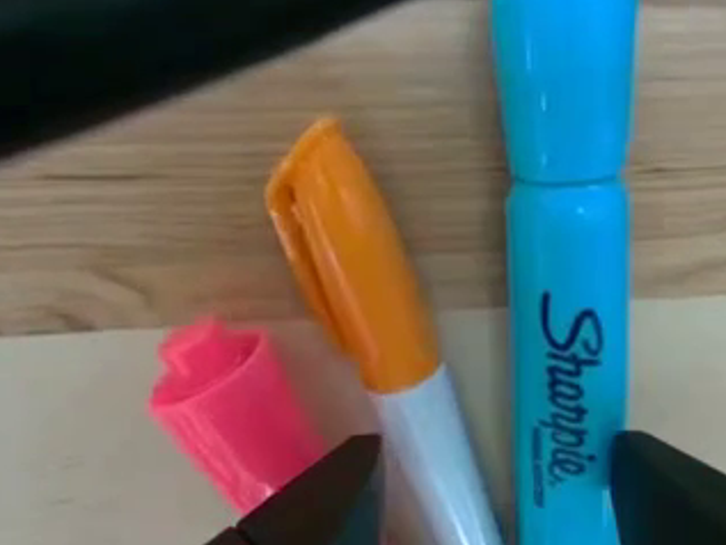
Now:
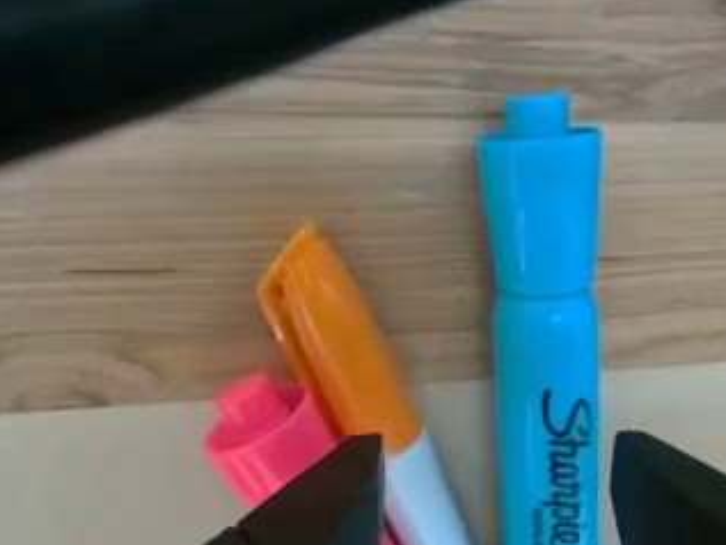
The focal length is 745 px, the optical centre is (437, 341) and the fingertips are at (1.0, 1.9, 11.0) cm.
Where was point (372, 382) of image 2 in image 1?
[385, 301]
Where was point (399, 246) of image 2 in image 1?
[418, 149]
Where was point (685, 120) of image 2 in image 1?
out of view
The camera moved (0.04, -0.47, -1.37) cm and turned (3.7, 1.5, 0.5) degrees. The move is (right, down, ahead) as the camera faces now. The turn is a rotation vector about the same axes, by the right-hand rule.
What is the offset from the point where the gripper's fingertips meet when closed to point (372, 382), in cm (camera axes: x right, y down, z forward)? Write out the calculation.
Same point in image 1: (385, 301)
Lens distortion: small
With the camera's turn undone = (385, 301) rotated by (-3.7, -1.5, -0.5) degrees = (365, 350)
Parallax in y = 350 - 382 = -32 px
Pixels from centre = 350 - 341 = 9 px
Depth = (focal length * move down - pixels from centre * move ahead) / parallax = (745 * (-0.47) - 9 * (-1.37)) / (-32) = (-350.15 - (-12.33)) / (-32) = -337.82 / (-32) = 10.6 cm
Right of the camera = (x - centre x) * depth / focal length = (372 - 437) * 10.6 / 745 = -0.9 cm
Down from the camera = (y - centre y) * depth / focal length = (382 - 341) * 10.6 / 745 = 0.6 cm
From the fingertips = (right, down, depth) - fingertips = (-0.9, 0.6, 10.6) - (1.0, 1.9, 11.0) = (-1.9, -1.3, -0.4) cm
Between the fingers? maybe
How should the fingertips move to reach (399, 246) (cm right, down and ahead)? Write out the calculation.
Same point in image 1: (418, 149)
Lens distortion: small
With the camera's turn undone = (418, 149) rotated by (-3.7, -1.5, -0.5) degrees = (397, 200)
Parallax in y = 200 - 246 = -46 px
Pixels from centre = 200 - 341 = -141 px
Depth = (focal length * move down - pixels from centre * move ahead) / parallax = (745 * (-0.47) - (-141) * (-1.37)) / (-46) = (-350.15 - 193.17) / (-46) = -543.32 / (-46) = 11.8 cm
Right of the camera = (x - centre x) * depth / focal length = (399 - 437) * 11.8 / 745 = -0.6 cm
Down from the camera = (y - centre y) * depth / focal length = (246 - 341) * 11.8 / 745 = -1.5 cm
From the fingertips = (right, down, depth) - fingertips = (-0.6, -1.5, 11.8) - (1.0, 1.9, 11.0) = (-1.6, -3.4, 0.8) cm
Between the fingers? no
